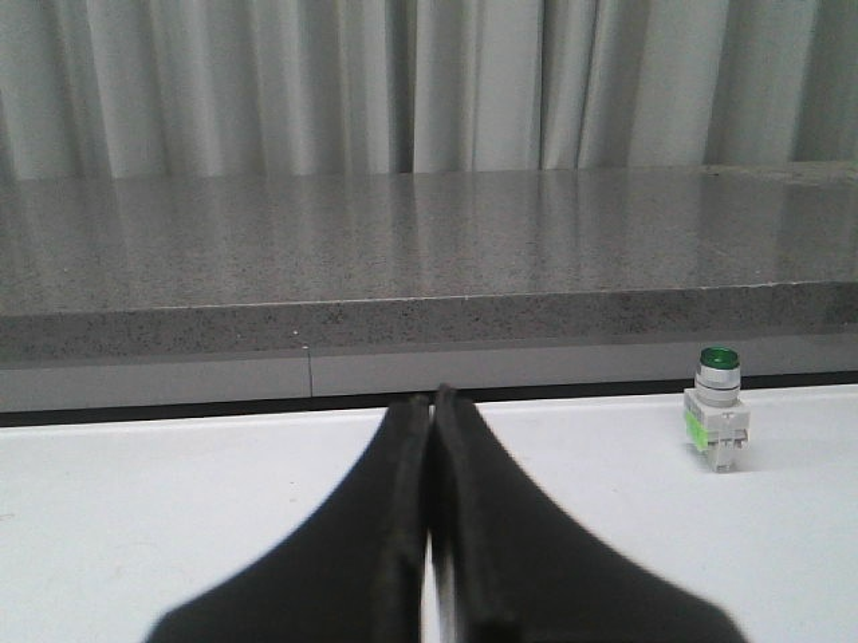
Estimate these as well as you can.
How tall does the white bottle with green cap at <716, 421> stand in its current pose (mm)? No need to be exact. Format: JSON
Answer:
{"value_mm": 79}
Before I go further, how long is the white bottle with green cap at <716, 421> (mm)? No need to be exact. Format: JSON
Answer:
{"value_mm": 84}
